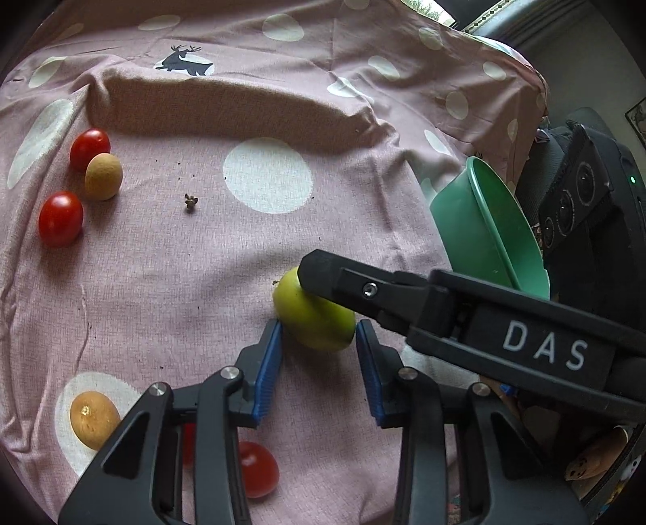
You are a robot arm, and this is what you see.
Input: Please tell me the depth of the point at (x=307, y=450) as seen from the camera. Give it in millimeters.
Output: 104 mm
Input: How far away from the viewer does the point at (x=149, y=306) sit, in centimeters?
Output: 9.7 cm
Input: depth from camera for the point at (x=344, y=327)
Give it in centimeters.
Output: 10.8 cm
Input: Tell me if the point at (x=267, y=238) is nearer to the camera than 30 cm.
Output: yes
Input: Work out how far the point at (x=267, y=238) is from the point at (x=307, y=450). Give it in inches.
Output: 4.8 in
